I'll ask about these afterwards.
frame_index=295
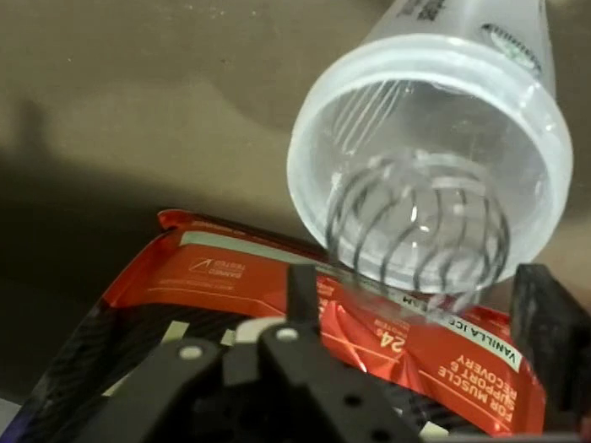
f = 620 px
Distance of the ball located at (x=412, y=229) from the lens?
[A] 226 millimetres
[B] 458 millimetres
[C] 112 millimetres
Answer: A
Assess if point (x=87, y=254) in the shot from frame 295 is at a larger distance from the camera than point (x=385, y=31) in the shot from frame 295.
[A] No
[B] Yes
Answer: B
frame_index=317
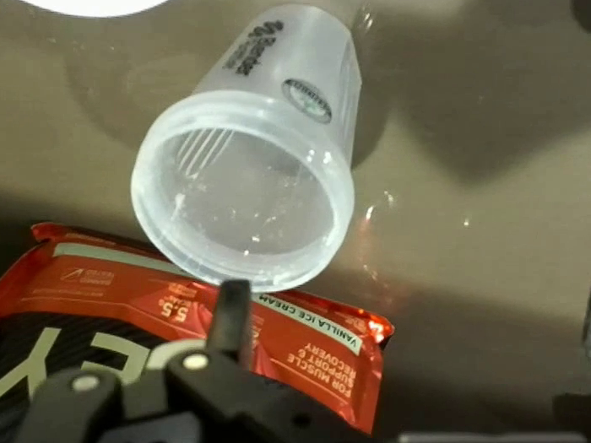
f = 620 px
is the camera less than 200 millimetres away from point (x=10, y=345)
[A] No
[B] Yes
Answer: A
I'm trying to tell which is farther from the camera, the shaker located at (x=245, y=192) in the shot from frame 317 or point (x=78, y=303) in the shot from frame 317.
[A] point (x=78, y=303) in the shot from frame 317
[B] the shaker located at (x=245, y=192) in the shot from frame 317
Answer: A
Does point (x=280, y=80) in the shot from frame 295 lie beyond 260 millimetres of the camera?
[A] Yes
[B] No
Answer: A
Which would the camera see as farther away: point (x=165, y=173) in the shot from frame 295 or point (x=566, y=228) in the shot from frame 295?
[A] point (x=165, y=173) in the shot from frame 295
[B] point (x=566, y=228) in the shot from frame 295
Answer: A
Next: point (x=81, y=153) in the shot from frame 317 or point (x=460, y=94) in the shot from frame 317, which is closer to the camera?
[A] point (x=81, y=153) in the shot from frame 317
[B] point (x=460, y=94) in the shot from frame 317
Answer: B
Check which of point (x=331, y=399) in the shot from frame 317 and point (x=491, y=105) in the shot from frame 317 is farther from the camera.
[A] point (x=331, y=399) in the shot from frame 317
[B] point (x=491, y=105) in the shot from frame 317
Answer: A
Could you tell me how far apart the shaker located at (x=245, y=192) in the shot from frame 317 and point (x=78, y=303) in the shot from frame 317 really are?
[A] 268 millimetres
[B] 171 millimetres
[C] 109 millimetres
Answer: B
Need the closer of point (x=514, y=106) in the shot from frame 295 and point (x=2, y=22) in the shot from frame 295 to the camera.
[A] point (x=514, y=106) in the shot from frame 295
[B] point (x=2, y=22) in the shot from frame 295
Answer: A
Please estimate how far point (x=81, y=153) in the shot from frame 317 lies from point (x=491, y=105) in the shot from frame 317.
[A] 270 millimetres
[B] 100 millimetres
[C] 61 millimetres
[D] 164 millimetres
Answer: A
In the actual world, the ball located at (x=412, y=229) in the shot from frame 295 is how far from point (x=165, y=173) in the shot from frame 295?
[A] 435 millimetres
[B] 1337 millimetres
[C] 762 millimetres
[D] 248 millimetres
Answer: D
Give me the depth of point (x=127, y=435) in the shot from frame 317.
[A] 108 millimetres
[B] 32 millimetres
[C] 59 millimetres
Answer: A
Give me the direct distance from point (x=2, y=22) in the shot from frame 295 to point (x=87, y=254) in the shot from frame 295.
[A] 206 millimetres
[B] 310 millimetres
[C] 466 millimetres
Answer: A
